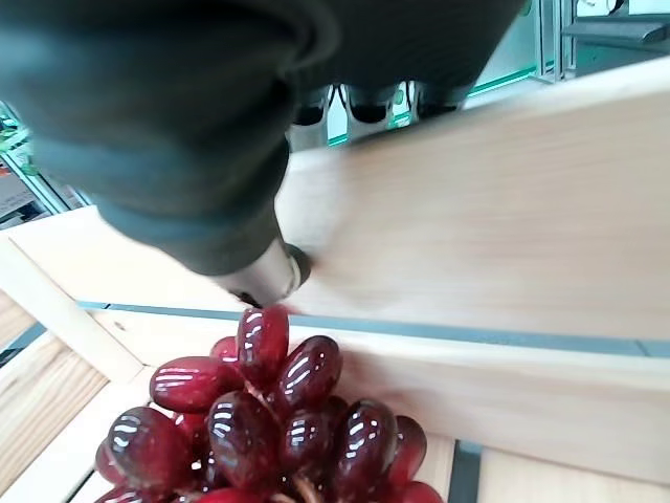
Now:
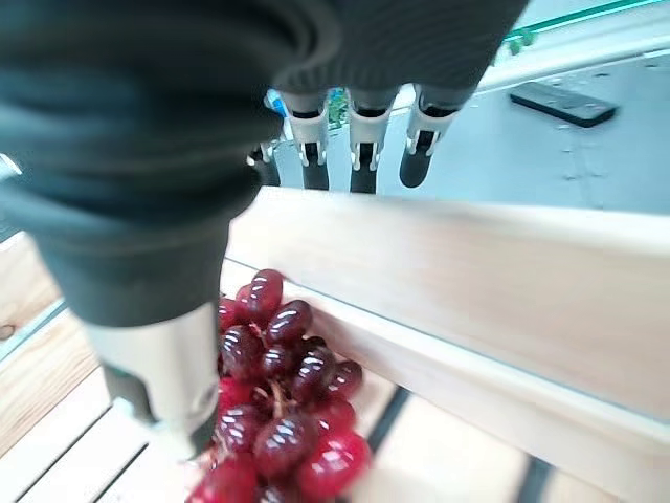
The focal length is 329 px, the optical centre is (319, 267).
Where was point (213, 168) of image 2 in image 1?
on the gripper
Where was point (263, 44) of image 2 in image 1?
on the gripper
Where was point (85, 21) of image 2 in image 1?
on the gripper
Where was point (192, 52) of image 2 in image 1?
on the gripper
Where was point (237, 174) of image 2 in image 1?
on the gripper
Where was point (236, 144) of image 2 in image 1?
on the gripper
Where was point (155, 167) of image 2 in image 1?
on the gripper
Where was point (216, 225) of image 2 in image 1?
on the gripper
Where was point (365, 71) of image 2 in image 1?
on the gripper
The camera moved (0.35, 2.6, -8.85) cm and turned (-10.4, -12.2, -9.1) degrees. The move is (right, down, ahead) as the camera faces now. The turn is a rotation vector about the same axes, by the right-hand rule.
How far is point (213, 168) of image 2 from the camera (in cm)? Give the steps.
Same point in image 1: it moves with the camera, so can't triangulate
Estimated depth ≈ 5.2 cm
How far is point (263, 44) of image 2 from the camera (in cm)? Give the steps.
Same point in image 1: it moves with the camera, so can't triangulate
Estimated depth ≈ 4.7 cm
